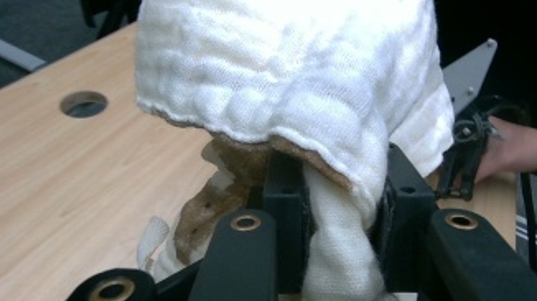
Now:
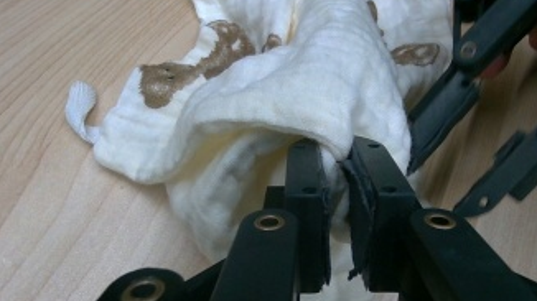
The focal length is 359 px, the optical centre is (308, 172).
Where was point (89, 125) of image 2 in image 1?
hidden
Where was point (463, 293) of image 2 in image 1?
on the gripper
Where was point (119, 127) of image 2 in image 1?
hidden
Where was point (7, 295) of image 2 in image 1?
out of view
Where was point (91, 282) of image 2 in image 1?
out of view
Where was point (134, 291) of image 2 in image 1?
on the gripper
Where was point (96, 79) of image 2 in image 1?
hidden
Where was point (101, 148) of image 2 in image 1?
out of view
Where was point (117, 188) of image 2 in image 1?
out of view
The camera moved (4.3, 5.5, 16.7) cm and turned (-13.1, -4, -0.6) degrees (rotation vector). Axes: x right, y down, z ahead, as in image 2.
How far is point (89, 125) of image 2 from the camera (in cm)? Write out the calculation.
Same point in image 1: hidden, so can't triangulate
Estimated depth ≈ 15.4 cm
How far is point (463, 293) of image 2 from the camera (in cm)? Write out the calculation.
Same point in image 1: it moves with the camera, so can't triangulate
Estimated depth ≈ 5.2 cm
